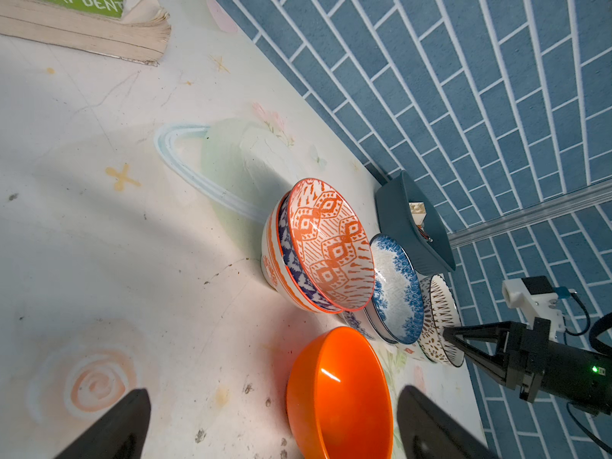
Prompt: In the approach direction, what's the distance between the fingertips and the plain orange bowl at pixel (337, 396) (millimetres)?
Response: ~103 millimeters.

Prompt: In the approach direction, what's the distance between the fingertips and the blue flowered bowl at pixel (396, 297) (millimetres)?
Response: ~198 millimeters.

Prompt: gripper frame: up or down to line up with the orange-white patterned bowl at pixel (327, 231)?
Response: Down.

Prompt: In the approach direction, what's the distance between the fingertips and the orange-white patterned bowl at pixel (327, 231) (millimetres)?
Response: ~194 millimeters.

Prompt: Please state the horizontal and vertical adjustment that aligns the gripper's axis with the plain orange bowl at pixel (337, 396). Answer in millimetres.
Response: Right 66 millimeters, then down 154 millimeters.

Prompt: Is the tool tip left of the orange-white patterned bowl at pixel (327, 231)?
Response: Yes.

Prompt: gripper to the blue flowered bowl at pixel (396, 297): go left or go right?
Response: Right.

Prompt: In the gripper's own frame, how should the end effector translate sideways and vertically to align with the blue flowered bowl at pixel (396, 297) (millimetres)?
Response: Right 156 millimeters, then down 113 millimeters.

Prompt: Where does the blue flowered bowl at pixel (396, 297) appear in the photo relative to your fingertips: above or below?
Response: Above.

